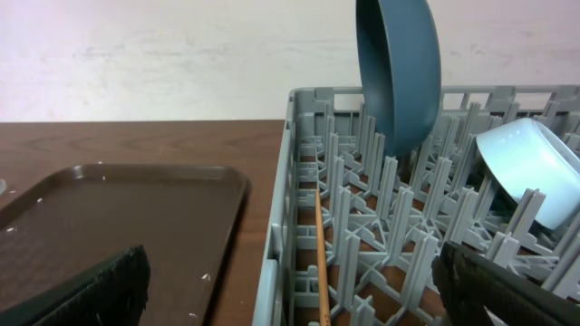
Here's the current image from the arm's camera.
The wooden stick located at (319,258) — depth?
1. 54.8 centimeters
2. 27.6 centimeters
2
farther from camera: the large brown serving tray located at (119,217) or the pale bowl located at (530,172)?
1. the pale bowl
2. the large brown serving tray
2
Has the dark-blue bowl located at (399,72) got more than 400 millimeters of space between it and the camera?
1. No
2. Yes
1
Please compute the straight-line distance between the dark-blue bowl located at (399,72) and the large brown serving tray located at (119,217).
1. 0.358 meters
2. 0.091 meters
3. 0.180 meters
1
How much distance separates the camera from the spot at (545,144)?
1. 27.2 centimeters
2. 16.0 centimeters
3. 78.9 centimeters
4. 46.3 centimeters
1
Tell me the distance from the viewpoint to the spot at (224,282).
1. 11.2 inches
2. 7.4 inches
1
